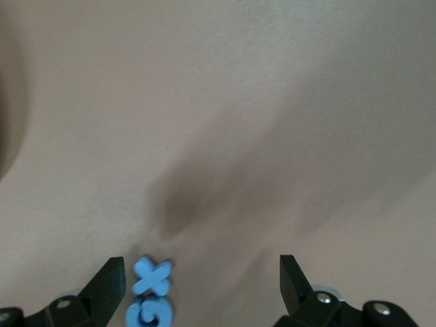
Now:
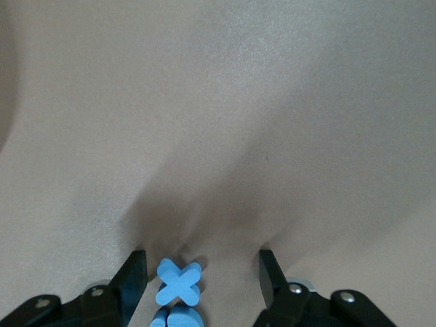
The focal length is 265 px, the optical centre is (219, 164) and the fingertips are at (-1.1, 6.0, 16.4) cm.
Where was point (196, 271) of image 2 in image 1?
[167, 268]
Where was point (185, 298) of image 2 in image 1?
[156, 290]
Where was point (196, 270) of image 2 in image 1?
[166, 267]
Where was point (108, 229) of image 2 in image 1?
[98, 231]
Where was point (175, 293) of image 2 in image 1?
[148, 285]
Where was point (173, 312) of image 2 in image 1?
[146, 300]
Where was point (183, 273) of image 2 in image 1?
[156, 269]
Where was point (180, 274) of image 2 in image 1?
[153, 269]
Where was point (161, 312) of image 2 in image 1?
[137, 299]
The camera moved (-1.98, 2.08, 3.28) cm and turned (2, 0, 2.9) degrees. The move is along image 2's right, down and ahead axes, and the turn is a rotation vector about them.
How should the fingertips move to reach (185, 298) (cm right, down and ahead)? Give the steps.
In image 1: (156, 290)
Lens distortion: small
Corrected for the turn = (156, 290) rotated by (-2, 0, -2.9) degrees = (162, 305)
Shift in x = 162 − 185 = -23 px
Pixels from centre = 162 − 219 = -57 px
Depth = (focal length × move right − pixels from centre × move ahead) / shift = (265 × (-1.98) − (-57) × 3.28) / (-23) = (-524.7 − (-186.96)) / (-23) = -337.74 / (-23) = 14.7 cm
Right of the camera = (x − centre x) × depth / focal length = (185 − 219) × 14.7 / 265 = -1.9 cm
Down from the camera = (y − centre y) × depth / focal length = (298 − 164) × 14.7 / 265 = 7.4 cm
Offset = (right, down, depth) − fingertips = (-1.9, 7.4, 14.7) − (-1.1, 6.0, 16.4) = (-0.8, 1.4, -1.7) cm
Would closing now pinch that exact spot? maybe
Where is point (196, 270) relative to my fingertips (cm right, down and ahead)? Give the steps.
In image 1: (166, 267)
Lens distortion: small
Corrected for the turn = (166, 267) rotated by (-2, 0, -2.9) degrees = (171, 280)
Shift in x = 171 − 196 = -25 px
Pixels from centre = 171 − 219 = -48 px
Depth = (focal length × move right − pixels from centre × move ahead) / shift = (265 × (-1.98) − (-48) × 3.28) / (-25) = (-524.7 − (-157.44)) / (-25) = -367.26 / (-25) = 14.7 cm
Right of the camera = (x − centre x) × depth / focal length = (196 − 219) × 14.7 / 265 = -1.3 cm
Down from the camera = (y − centre y) × depth / focal length = (270 − 164) × 14.7 / 265 = 5.9 cm
Offset = (right, down, depth) − fingertips = (-1.3, 5.9, 14.7) − (-1.1, 6.0, 16.4) = (-0.2, -0.1, -1.7) cm
Would closing now pinch that exact spot? yes
